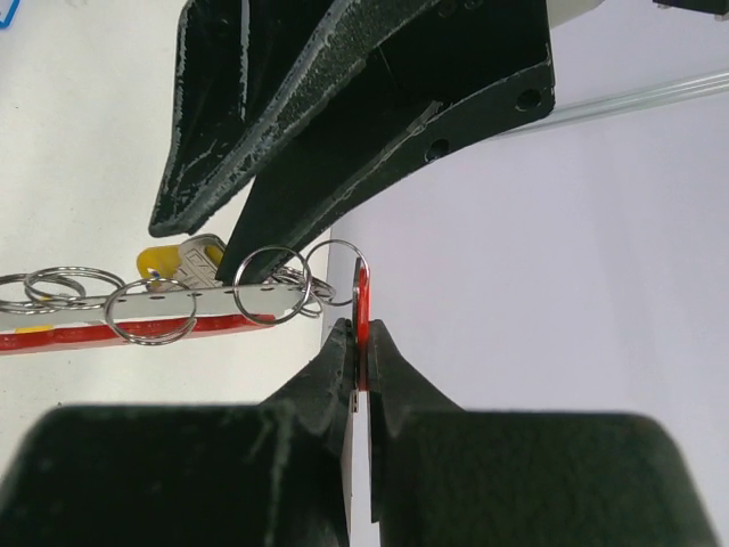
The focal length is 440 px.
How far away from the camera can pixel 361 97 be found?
151 mm

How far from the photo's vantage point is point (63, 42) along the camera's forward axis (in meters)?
0.41

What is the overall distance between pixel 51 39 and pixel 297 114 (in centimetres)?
43.1

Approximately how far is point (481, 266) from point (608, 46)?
1.674ft

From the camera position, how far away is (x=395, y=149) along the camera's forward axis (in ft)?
0.46

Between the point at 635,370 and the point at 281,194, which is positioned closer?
the point at 281,194

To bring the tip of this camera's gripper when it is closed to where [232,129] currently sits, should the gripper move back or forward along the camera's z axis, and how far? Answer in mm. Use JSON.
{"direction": "back", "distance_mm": 31}

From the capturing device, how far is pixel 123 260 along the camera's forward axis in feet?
1.47

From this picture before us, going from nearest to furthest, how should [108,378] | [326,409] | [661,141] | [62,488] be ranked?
[62,488] → [326,409] → [108,378] → [661,141]

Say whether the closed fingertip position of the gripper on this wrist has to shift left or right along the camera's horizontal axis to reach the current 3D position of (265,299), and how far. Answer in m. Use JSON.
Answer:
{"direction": "left", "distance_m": 0.033}

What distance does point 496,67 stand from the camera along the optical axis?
136mm

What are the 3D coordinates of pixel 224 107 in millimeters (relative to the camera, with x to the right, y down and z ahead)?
(-40, -48, 124)

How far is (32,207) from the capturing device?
1.209 ft

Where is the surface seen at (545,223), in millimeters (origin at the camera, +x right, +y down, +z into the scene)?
(329, -97, 814)

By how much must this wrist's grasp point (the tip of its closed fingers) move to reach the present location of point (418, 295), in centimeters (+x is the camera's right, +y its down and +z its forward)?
(10.1, 1.9, 69.7)

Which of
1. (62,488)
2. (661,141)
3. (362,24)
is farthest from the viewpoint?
(661,141)

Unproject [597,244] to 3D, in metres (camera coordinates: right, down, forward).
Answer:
(0.400, -0.056, 0.762)

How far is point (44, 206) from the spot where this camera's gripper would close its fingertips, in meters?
0.37

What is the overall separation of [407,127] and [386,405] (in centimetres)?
9.2

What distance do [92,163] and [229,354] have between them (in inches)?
11.03

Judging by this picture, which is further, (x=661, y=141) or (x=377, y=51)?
(x=661, y=141)

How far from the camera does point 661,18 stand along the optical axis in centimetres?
83.2

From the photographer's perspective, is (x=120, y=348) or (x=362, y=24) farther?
(x=120, y=348)

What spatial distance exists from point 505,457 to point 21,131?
0.47 m

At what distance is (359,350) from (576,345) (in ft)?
2.24

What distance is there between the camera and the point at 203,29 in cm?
13.5

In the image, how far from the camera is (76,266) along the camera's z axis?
0.40 metres
